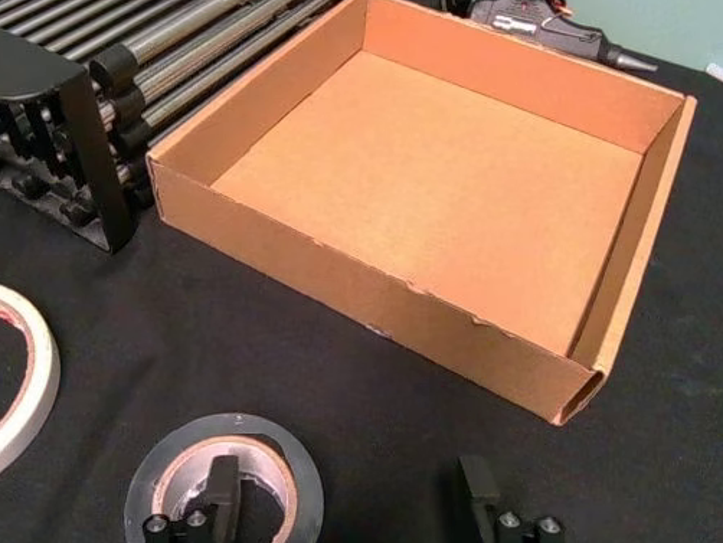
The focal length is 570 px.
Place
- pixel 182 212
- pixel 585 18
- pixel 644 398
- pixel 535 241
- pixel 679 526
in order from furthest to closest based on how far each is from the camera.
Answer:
pixel 585 18, pixel 535 241, pixel 182 212, pixel 644 398, pixel 679 526

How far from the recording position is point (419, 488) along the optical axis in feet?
0.655

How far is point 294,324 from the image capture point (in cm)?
24.0

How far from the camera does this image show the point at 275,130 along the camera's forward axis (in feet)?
1.054

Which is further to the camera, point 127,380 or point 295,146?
point 295,146

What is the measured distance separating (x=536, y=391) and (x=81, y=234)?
210 mm

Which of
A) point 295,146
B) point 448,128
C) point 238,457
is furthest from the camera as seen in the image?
point 448,128

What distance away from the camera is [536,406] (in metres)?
0.221

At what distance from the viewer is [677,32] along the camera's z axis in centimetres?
39.8

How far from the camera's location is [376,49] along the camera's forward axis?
0.380m

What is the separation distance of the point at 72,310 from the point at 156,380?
53 mm

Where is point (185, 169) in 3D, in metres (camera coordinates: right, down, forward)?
(-0.082, -0.047, 0.261)

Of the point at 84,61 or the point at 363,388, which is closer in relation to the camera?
the point at 363,388

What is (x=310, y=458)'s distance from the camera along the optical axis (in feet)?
0.617

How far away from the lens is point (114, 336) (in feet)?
0.744

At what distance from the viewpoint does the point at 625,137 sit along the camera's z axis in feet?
1.109

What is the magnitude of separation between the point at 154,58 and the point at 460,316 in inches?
6.59

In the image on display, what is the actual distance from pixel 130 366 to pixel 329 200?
4.98 inches

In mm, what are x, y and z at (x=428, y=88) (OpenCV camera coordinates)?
(41, -114, 363)

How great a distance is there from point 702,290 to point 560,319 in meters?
0.078

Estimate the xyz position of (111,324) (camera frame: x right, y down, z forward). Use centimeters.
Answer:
(-10.4, 2.2, 23.0)

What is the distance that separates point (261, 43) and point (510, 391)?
0.692 feet

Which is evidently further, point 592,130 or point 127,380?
point 592,130
